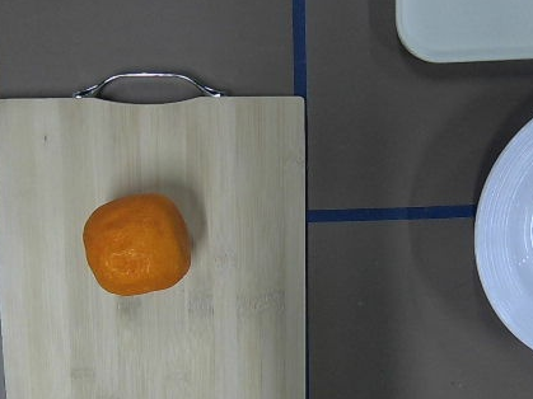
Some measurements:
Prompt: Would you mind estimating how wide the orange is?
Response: 7.4 cm

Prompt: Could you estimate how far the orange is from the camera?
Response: 40.5 cm

